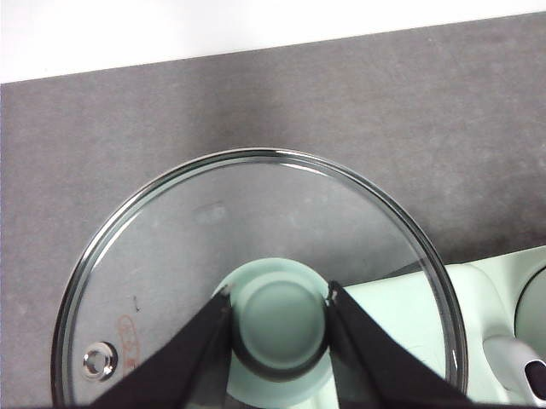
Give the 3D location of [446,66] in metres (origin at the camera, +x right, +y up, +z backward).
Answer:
(0.213, 0.177, -0.497)

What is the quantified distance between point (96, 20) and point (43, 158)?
155mm

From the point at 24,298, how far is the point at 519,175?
53.9cm

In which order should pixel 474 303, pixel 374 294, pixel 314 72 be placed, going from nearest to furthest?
pixel 374 294
pixel 474 303
pixel 314 72

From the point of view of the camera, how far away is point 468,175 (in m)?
0.445

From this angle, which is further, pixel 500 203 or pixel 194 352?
pixel 500 203

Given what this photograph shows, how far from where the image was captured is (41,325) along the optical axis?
361mm

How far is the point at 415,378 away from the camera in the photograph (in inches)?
2.85

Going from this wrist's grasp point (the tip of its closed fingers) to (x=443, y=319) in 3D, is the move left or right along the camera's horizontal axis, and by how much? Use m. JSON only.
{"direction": "right", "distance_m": 0.065}

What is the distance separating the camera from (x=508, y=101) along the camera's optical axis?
1.585 feet

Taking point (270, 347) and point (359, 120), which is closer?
point (270, 347)

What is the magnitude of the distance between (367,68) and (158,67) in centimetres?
25.6

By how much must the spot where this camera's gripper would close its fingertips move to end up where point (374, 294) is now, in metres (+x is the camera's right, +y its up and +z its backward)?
(0.061, -0.029, -0.129)

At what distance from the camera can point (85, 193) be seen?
40.9 cm

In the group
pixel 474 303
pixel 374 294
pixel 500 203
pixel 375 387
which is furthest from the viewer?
pixel 500 203

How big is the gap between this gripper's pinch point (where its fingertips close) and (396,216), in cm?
7.7

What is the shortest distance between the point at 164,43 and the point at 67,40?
100 mm

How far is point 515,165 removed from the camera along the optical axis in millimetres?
453

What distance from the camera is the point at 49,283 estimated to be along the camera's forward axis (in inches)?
14.76

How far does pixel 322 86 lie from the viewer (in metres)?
0.474

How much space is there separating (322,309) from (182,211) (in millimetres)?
91

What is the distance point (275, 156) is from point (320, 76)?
34.0cm

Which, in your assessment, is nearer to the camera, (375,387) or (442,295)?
(375,387)

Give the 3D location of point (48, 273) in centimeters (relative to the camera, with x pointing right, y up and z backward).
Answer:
(-22.4, -6.6, -37.8)

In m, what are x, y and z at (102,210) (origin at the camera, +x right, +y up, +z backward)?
(-0.183, -0.005, -0.403)

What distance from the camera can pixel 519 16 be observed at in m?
0.535

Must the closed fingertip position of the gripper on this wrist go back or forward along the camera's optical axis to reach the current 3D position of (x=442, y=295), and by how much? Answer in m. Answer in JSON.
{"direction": "forward", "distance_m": 0.038}
